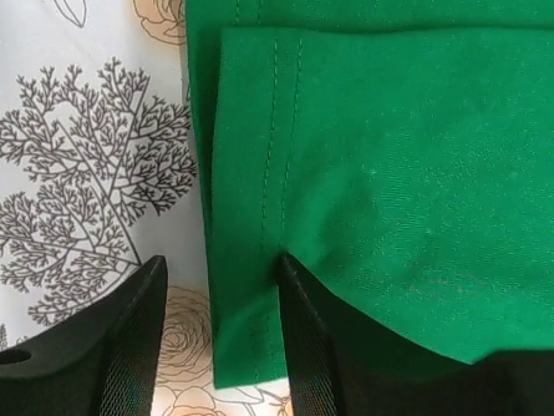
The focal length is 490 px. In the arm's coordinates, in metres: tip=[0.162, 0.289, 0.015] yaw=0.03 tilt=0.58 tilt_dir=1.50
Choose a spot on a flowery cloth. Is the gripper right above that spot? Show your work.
Flowery cloth: pixel (10, 165)
Going straight down, the gripper lands at: (221, 265)
Gap right in the image ≈ -0.061 m
Gap up in the image ≈ 0.031 m
Image right, in the arm's axes = (cos(yaw), sin(yaw)) = (cos(0.03), sin(0.03)) = (1.000, 0.030)
Image up, in the arm's axes = (-sin(yaw), cos(yaw)) = (-0.030, 1.000)
Move = gap right * image right + gap up * image up = -0.061 * (1.000, 0.030) + 0.031 * (-0.030, 1.000) = (-0.062, 0.029) m
Target = tip + move = (0.162, 0.289) + (-0.062, 0.029) = (0.100, 0.318) m
Length of the move = sqrt((-0.062)^2 + 0.029^2) = 0.068 m
Lined up (within 0.02 m)? 0.068 >= 0.02, so no
